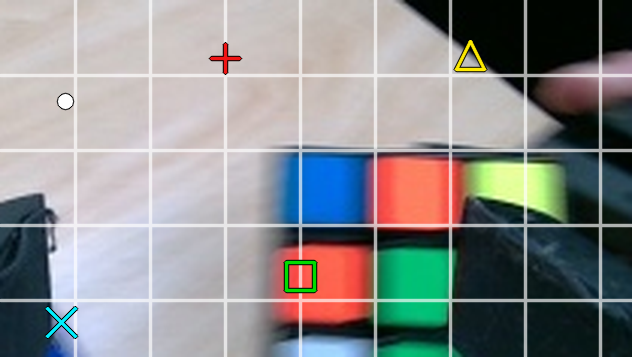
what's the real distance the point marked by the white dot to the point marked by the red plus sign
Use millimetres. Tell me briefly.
Around 110 mm, point to point.

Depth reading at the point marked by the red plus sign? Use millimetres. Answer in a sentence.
The camera is 384 mm from the point marked by the red plus sign.

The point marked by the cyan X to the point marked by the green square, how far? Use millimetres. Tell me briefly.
117 mm or so.

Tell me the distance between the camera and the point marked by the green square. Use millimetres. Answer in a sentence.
The depth is 157 mm.

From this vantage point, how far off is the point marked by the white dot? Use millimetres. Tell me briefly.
About 302 mm.

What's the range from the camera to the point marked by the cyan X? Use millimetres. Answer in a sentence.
I'd say 227 mm.

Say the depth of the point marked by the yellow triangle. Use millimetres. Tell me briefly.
Around 529 mm.

